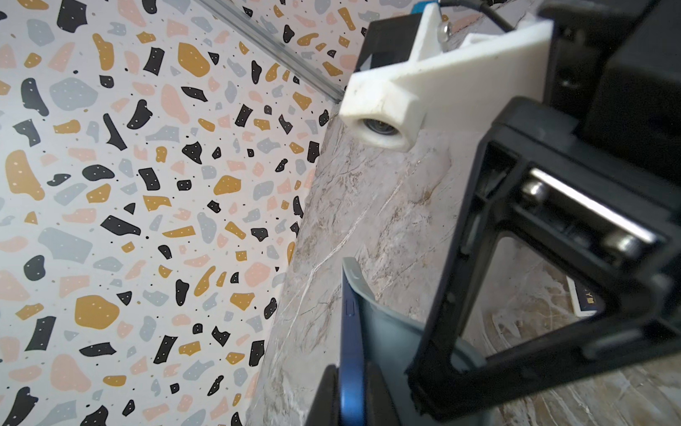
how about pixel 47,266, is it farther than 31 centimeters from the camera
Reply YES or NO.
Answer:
YES
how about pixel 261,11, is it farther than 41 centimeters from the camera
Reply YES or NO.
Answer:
YES
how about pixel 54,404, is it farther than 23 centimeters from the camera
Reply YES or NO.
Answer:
YES
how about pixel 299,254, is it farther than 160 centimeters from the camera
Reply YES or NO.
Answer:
NO
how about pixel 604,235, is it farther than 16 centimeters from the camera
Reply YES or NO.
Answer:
NO
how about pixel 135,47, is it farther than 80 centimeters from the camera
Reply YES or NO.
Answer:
NO
